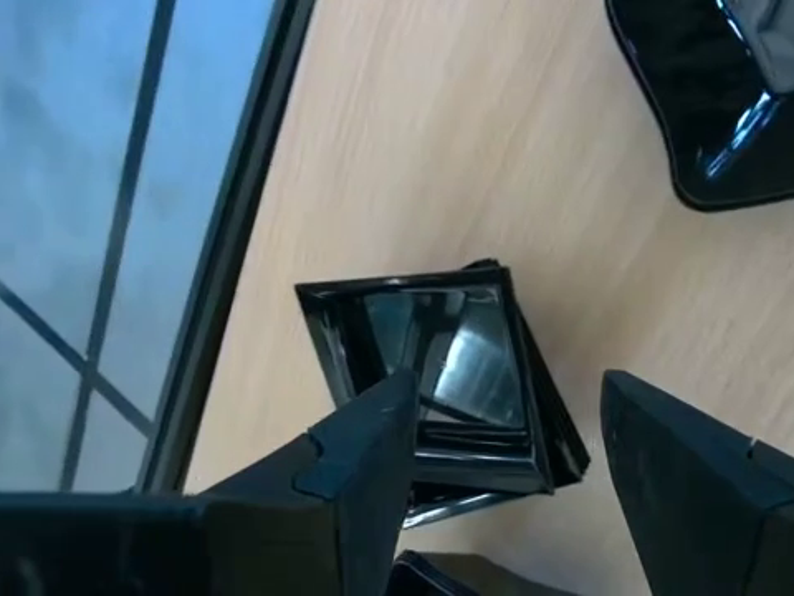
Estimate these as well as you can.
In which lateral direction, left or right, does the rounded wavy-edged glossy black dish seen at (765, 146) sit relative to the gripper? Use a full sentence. With the gripper as reference, the rounded wavy-edged glossy black dish seen at (765, 146) sits to the right.
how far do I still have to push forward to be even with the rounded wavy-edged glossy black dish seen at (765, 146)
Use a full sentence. The along-axis distance from the fingertips to the rounded wavy-edged glossy black dish seen at (765, 146) works out to 19mm.
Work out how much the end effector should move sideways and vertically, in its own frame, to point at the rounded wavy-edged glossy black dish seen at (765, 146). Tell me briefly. It's 55mm right and 48mm up in the gripper's frame.
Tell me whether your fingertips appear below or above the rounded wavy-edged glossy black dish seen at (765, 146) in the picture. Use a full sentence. The fingertips appear below the rounded wavy-edged glossy black dish seen at (765, 146) in the picture.
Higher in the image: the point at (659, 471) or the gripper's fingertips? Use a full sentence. In the image, the gripper's fingertips appear higher than the point at (659, 471).
